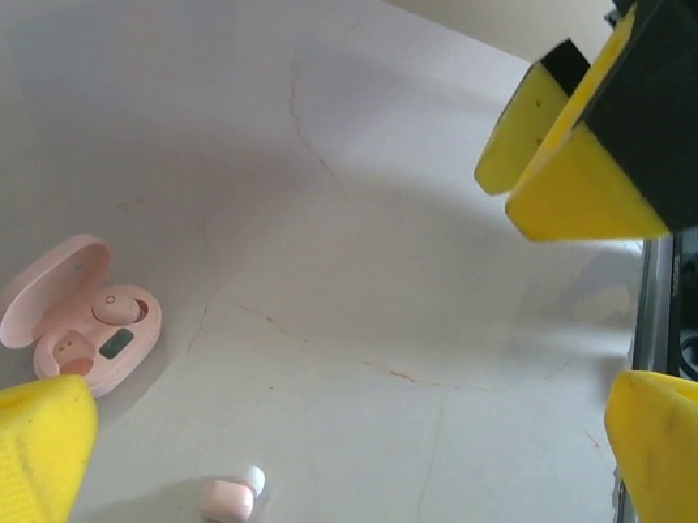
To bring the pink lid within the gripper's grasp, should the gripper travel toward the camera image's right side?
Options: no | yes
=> no
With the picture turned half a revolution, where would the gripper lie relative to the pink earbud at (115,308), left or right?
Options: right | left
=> left
